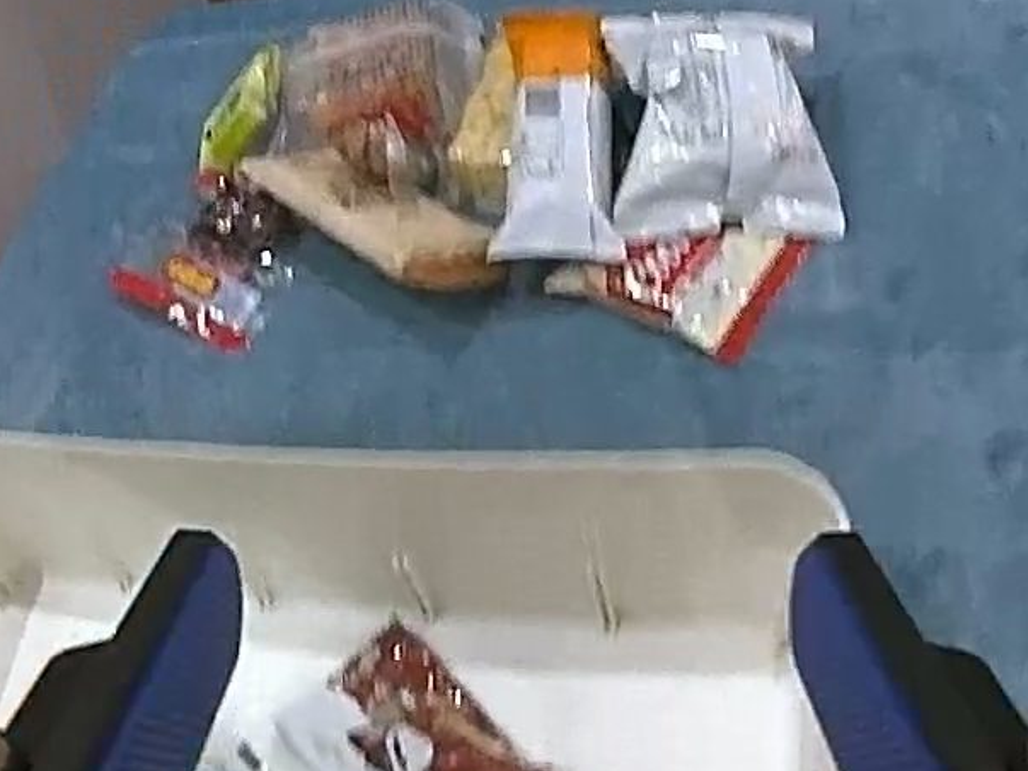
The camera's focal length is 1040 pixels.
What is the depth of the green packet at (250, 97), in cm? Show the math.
Physical size ≈ 7.0 cm
Opposite edges: (212, 174), (276, 46)
Size in pixels = √((276 − 212)² + (174 − 46)²) = 143 px
Depth = focal length × physical size ÷ size in pixels = 1040 × 7.0 ÷ 143 = 50.9 cm
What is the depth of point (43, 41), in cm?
133.7
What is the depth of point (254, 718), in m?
0.310
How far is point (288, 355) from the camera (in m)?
0.418
